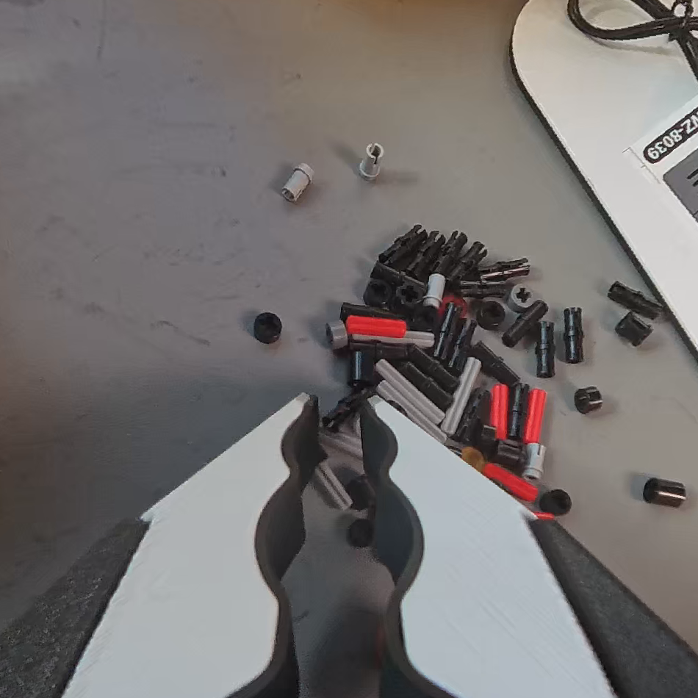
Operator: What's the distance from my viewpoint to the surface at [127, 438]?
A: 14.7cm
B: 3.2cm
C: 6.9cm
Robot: A
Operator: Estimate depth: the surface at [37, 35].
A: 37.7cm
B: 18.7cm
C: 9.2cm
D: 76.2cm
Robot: B
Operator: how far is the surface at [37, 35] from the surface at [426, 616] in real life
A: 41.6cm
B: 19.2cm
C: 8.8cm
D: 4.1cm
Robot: B
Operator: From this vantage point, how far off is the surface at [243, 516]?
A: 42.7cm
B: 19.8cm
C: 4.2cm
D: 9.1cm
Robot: D
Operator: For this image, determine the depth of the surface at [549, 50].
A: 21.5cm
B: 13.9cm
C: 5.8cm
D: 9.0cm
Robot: A
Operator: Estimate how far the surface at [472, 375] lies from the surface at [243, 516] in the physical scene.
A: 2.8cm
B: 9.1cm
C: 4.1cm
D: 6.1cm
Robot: B
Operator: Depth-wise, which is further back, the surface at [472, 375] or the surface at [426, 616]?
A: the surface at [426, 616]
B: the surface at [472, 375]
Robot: B
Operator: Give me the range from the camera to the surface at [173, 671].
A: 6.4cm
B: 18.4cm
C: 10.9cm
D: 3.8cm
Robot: A
